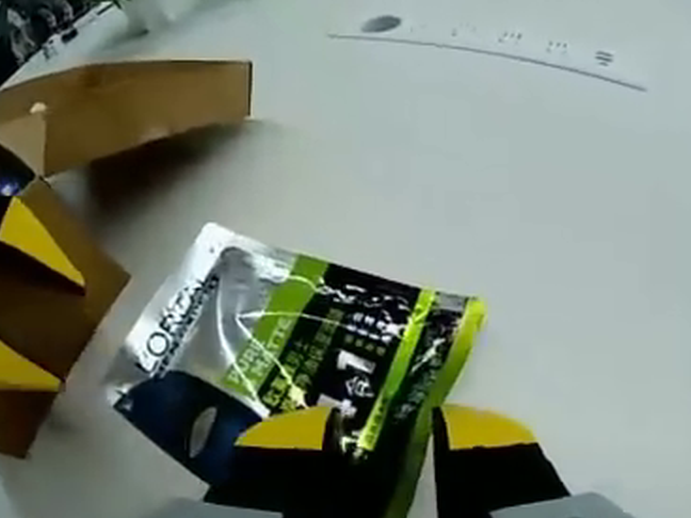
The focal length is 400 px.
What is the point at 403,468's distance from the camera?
135 mm

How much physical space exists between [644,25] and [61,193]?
62.1cm

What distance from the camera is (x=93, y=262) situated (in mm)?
196

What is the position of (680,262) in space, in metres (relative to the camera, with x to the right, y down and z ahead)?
(0.166, 0.005, 0.146)

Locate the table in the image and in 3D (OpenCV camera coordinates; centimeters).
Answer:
[627, 223], at (14.5, -1.7, 16.7)

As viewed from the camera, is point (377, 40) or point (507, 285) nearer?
point (507, 285)

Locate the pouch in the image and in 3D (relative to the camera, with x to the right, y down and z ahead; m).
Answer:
(298, 364), at (-0.021, 0.046, 0.167)

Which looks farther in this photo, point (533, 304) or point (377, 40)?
point (377, 40)

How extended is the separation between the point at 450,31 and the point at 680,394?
332 millimetres

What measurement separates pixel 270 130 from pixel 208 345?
16.1 cm

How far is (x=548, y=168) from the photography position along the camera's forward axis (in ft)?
0.648

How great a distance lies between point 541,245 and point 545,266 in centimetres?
1.2

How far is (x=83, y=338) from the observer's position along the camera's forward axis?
20.1cm

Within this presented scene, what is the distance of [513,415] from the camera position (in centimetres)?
13.7

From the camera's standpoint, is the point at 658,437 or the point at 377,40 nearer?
the point at 658,437

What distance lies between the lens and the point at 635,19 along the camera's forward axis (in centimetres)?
28.1

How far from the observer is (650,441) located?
0.111m

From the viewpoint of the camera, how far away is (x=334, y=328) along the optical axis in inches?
6.80

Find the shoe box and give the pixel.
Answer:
[34,324]

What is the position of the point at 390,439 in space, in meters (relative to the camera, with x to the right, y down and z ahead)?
(0.016, 0.070, 0.142)
